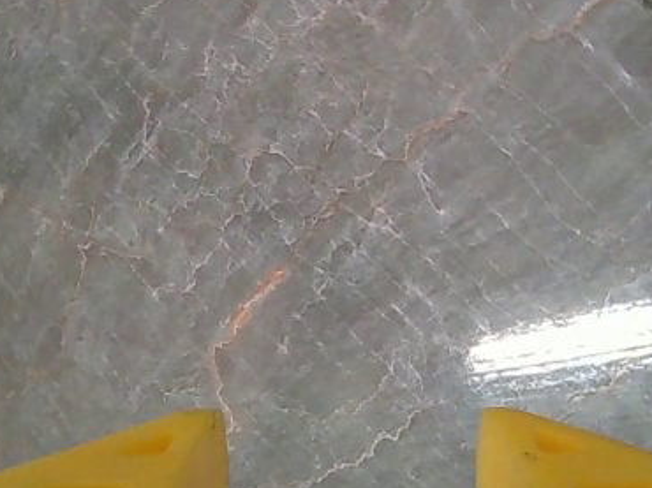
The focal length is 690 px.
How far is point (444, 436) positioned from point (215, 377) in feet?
0.403

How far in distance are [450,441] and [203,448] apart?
22.3cm

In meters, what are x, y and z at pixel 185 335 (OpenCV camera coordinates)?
(-0.070, 0.045, 0.354)

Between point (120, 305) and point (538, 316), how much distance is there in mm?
226

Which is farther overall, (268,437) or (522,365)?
(268,437)

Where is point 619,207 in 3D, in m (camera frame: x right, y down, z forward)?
(0.093, -0.012, 0.214)

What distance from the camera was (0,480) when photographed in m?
0.074

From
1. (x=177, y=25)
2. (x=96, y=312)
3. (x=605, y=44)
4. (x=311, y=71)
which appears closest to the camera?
(x=605, y=44)

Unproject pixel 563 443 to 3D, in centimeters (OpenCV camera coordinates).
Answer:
(2.7, 2.3, 8.0)

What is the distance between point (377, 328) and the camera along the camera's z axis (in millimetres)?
285

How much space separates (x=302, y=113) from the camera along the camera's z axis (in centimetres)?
26.4

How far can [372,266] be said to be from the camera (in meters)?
0.274

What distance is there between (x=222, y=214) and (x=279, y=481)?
144 millimetres

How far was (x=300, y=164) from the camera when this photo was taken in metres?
0.274

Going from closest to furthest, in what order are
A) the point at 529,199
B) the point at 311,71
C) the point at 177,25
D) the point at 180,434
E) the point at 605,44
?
the point at 180,434 → the point at 605,44 → the point at 529,199 → the point at 311,71 → the point at 177,25

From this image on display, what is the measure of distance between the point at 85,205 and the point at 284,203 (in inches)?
5.06

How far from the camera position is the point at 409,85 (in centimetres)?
23.5

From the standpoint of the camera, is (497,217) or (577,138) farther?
(497,217)

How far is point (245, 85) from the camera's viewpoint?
27.3cm

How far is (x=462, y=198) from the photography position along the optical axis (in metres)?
0.241

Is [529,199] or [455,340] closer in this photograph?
[529,199]

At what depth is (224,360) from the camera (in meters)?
0.345

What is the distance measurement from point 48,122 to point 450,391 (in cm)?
23.6
